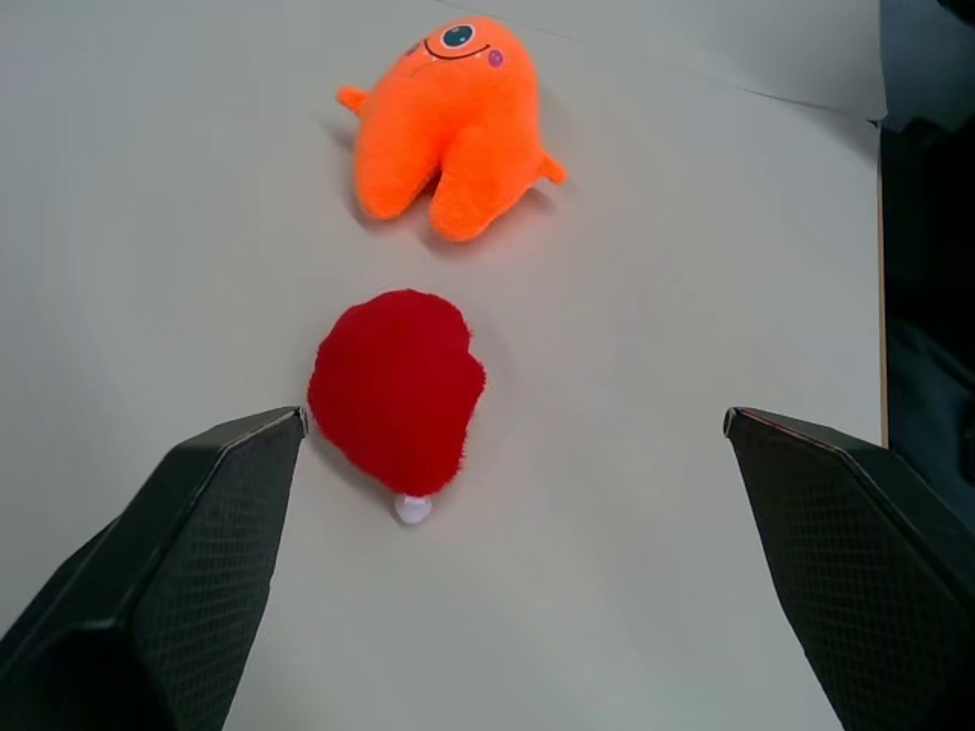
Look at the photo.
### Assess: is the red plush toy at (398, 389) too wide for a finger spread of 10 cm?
no

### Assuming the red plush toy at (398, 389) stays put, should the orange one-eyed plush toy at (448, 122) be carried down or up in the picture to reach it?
down

